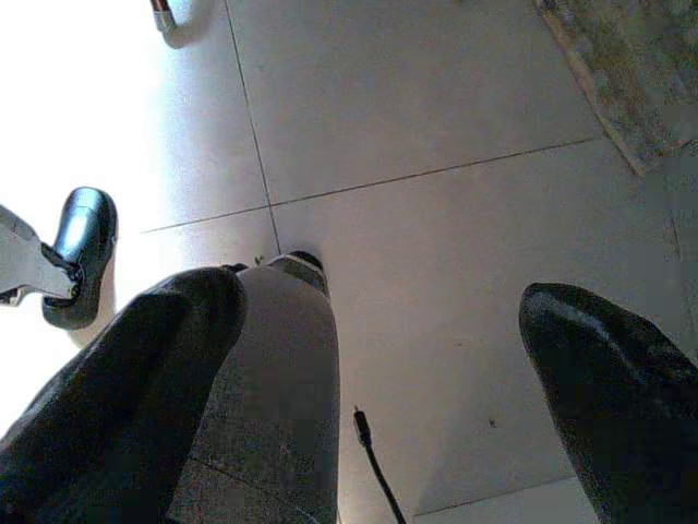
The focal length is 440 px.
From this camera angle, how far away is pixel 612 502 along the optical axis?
71mm

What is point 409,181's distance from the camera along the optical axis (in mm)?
605

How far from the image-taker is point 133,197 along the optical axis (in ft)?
1.947

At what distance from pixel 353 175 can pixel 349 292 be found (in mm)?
160

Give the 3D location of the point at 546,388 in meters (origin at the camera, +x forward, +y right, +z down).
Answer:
(0.093, 0.042, 0.028)

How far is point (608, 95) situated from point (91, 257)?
2.406ft

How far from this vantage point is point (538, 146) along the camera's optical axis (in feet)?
2.018

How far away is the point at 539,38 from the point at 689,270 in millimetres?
394

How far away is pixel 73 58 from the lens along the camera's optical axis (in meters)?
0.582

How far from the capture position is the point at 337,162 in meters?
0.598

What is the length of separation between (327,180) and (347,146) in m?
0.053

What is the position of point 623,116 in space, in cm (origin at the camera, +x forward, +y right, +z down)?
(62.2, 38.7, -19.9)

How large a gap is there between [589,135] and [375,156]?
30.5 centimetres

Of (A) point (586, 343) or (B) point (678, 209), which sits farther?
(B) point (678, 209)

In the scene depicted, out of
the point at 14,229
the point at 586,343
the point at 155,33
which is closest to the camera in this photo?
the point at 586,343

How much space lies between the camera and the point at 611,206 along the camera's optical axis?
0.624 metres

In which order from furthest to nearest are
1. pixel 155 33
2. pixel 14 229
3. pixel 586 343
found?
pixel 155 33, pixel 14 229, pixel 586 343

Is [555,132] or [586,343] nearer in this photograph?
[586,343]

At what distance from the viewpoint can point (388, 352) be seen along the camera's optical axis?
2.038ft

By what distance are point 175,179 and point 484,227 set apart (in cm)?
42.7

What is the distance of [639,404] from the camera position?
0.210 ft

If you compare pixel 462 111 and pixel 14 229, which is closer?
pixel 14 229

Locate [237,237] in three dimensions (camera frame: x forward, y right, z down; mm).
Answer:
(599, -152, -26)
